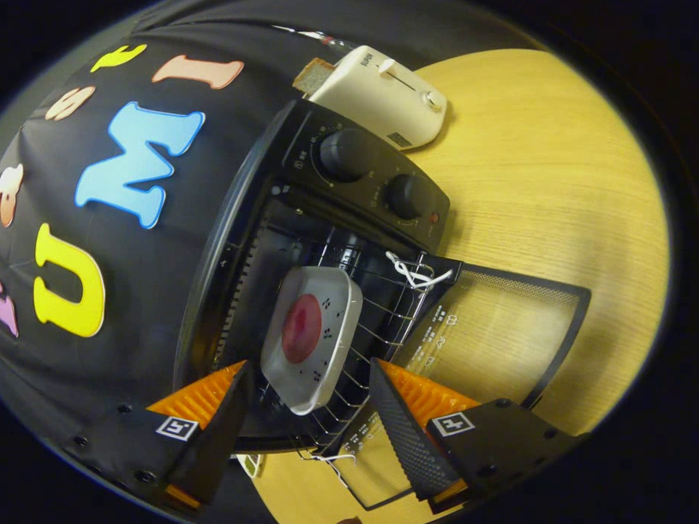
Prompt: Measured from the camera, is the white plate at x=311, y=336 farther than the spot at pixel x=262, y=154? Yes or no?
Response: Yes

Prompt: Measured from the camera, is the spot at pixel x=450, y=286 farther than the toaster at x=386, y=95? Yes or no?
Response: No

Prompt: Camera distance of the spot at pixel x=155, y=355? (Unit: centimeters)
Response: The spot at pixel x=155, y=355 is at a depth of 45 cm.

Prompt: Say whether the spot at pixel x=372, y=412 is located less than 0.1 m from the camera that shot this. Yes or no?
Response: No

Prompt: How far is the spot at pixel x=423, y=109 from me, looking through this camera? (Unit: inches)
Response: The spot at pixel x=423, y=109 lies at roughly 9 in from the camera.

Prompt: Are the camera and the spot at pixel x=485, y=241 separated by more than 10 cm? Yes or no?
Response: Yes

